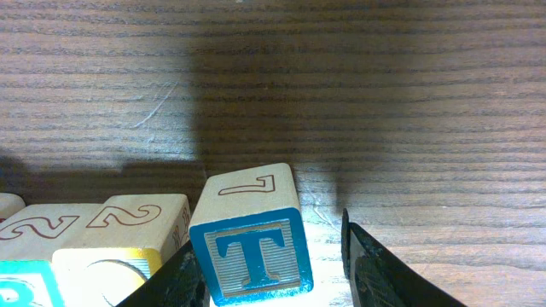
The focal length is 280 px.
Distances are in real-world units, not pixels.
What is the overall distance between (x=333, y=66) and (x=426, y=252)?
0.282 ft

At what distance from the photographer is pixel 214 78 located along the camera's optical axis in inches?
3.48

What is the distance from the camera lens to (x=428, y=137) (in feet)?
0.318

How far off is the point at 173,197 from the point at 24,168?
5.3 centimetres

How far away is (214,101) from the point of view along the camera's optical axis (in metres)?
0.091

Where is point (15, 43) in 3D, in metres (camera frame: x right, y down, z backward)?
(-0.077, -0.033, -0.083)

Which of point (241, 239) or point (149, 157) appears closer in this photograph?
point (241, 239)

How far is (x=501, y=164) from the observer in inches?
3.98

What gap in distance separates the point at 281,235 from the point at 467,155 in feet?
0.248

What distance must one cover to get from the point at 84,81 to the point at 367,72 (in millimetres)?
91

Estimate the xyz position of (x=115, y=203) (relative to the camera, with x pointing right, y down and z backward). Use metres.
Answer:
(-0.054, 0.018, -0.096)

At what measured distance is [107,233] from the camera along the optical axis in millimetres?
81

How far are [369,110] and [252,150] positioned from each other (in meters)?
0.042

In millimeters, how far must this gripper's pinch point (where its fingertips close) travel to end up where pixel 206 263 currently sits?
25

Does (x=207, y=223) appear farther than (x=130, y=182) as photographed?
No

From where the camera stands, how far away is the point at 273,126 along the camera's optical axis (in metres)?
0.094

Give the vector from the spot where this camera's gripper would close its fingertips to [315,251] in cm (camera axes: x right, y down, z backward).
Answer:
(1.8, 0.5, -1.7)

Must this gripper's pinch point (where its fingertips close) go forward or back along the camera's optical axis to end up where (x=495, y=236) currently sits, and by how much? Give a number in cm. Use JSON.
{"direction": "forward", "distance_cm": 1.7}

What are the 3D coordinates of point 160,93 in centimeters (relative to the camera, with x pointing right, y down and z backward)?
(-3.6, -1.9, -9.0)

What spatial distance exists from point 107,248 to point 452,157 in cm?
11.6

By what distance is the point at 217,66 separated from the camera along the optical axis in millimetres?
87

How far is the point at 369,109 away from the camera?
0.305ft

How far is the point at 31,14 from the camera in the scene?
8.1cm

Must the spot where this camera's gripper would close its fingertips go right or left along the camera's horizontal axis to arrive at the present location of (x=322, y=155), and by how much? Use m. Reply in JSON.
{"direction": "right", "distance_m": 0.019}
